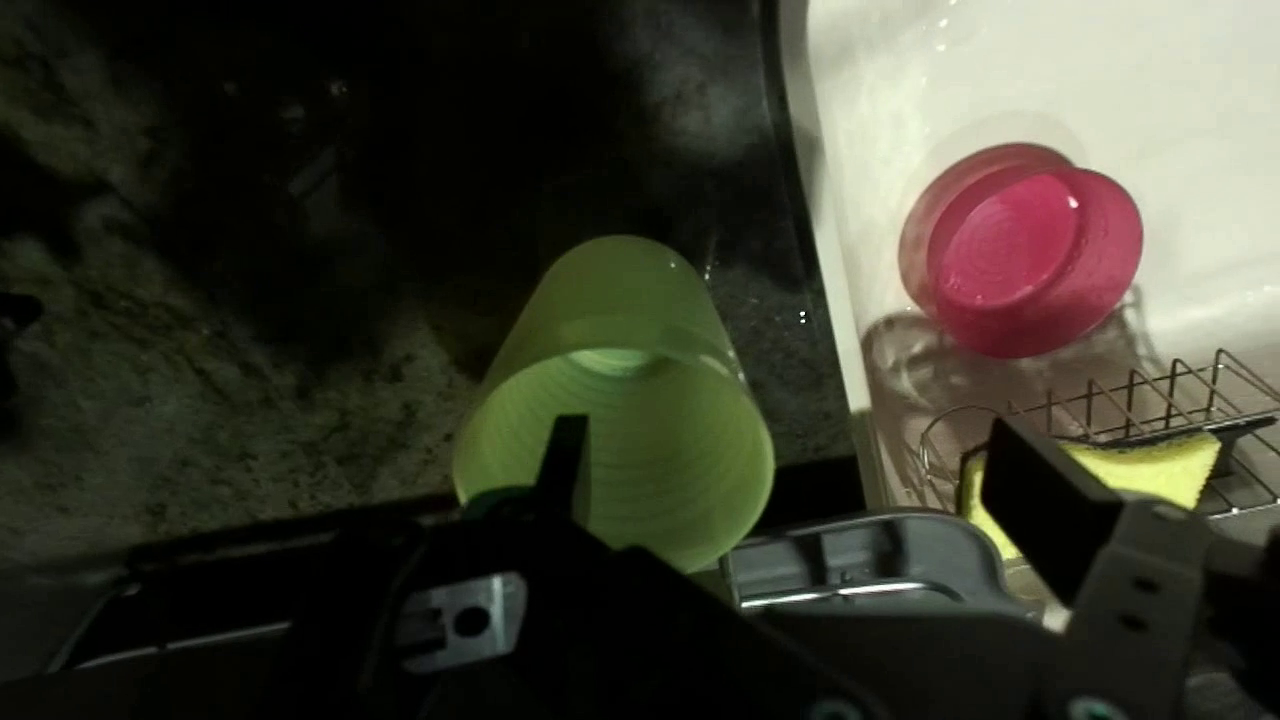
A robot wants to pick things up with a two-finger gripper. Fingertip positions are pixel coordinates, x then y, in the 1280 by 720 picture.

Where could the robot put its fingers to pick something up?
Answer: [[1025, 208], [1142, 195]]

